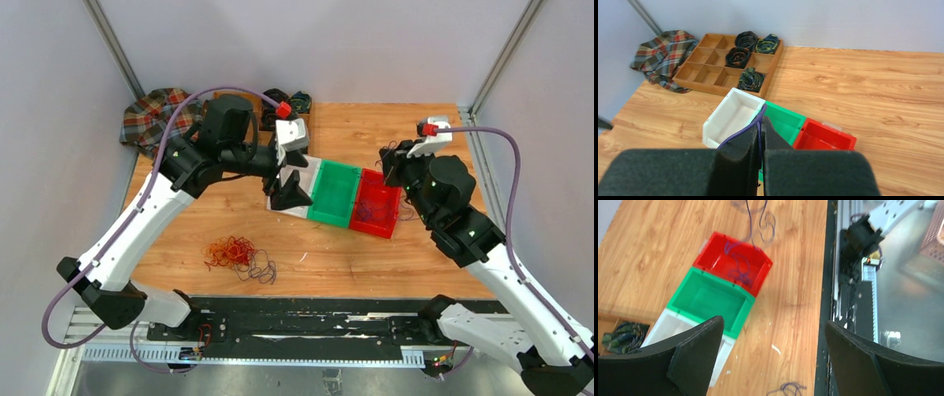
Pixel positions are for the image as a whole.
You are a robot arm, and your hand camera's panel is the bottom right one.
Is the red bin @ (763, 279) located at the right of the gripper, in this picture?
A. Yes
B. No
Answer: B
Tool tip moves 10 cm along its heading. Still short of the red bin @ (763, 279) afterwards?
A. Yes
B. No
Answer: A
